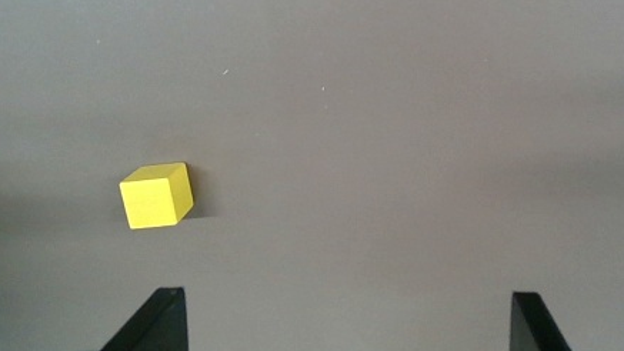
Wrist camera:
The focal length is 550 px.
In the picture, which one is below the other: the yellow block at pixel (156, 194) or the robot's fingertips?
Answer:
The robot's fingertips
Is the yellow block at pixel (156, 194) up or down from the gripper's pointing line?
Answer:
Down
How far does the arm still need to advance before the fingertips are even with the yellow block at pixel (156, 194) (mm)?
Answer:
365mm
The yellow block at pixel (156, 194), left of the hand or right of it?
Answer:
Left
